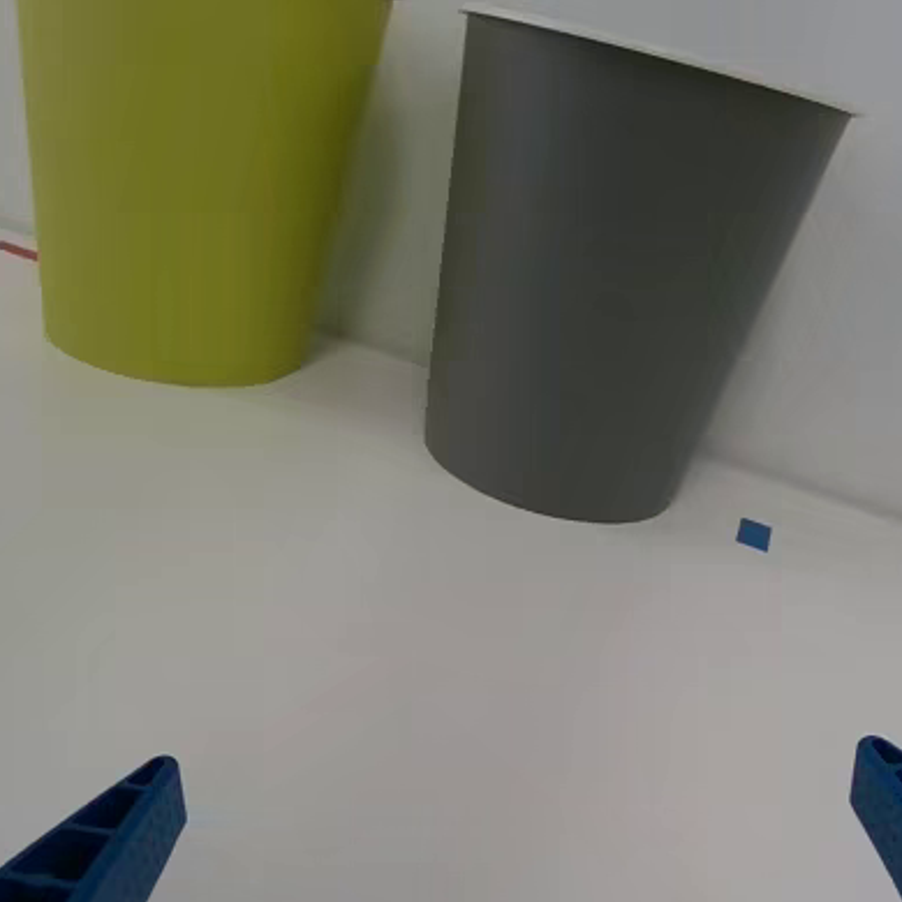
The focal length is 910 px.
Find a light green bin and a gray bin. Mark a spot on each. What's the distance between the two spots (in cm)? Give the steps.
Light green bin: at (188, 146), depth: about 45.8 cm
Gray bin: at (602, 260), depth: about 42.4 cm
Gap across the image: about 21.8 cm
Depth gap = 45.8 - 42.4 = 3.4 cm
Total distance = sqrt(gap across the image^2 + depth gap^2) = sqrt(21.8^2 + 3.4^2) = 22.1 cm
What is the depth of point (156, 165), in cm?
46.1
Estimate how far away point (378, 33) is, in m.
0.494
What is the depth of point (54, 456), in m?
0.422
